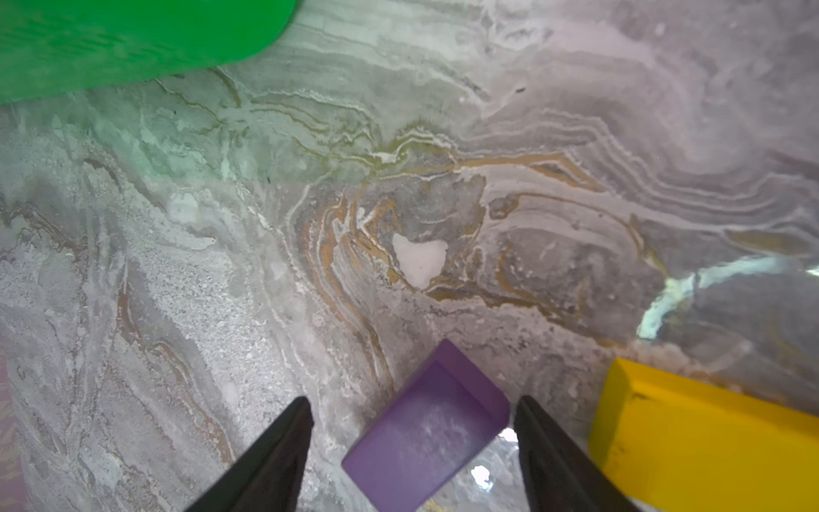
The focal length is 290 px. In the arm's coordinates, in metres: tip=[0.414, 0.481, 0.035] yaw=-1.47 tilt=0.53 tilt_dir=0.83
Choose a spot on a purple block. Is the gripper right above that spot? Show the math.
Purple block: pixel (428, 438)
Going straight down, the gripper lands at: (412, 413)
Offset right in the image ~ 0.005 m
Offset up in the image ~ -0.008 m
Image right, in the arm's axes = (cos(yaw), sin(yaw)) = (cos(-1.47), sin(-1.47)) = (0.101, -0.995)
Image up, in the arm's axes = (-sin(yaw), cos(yaw)) = (0.995, 0.101)
Move = offset right * image right + offset up * image up = 0.005 * (0.101, -0.995) + (-0.008) * (0.995, 0.101) = (-0.007, -0.006) m
Goal = tip + move = (0.414, 0.481) + (-0.007, -0.006) = (0.407, 0.475) m
Distance to move = sqrt((-0.007)**2 + (-0.006)**2) = 0.009 m
Lined up (within 0.02 m)? 0.009 < 0.02, so yes
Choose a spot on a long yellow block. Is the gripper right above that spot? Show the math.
Long yellow block: pixel (700, 433)
Going straight down, the gripper lands at: (412, 413)
Offset right in the image ~ 0.074 m
Offset up in the image ~ 0.012 m, after correcting for the viewing angle (in raw pixels, the point is below the landing spot)
Image right, in the arm's axes = (cos(yaw), sin(yaw)) = (cos(-1.47), sin(-1.47)) = (0.101, -0.995)
Image up, in the arm's axes = (-sin(yaw), cos(yaw)) = (0.995, 0.101)
Move = offset right * image right + offset up * image up = 0.074 * (0.101, -0.995) + 0.012 * (0.995, 0.101) = (0.019, -0.072) m
Goal = tip + move = (0.414, 0.481) + (0.019, -0.072) = (0.433, 0.409) m
Distance to move = sqrt(0.019**2 + (-0.072)**2) = 0.074 m
Lined up (within 0.02 m)? 0.074 >= 0.02, so no
